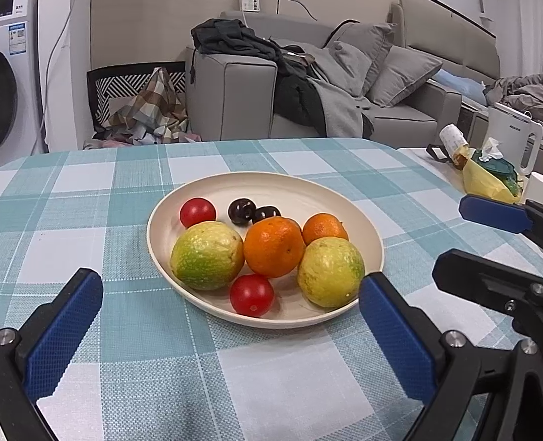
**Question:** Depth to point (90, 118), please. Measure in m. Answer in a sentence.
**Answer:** I'd say 1.265 m.

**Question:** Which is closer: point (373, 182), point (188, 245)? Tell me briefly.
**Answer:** Point (188, 245).

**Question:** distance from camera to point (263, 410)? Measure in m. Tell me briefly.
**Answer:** Maybe 0.150 m.

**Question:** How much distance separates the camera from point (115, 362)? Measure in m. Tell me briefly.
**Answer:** 0.155 m.

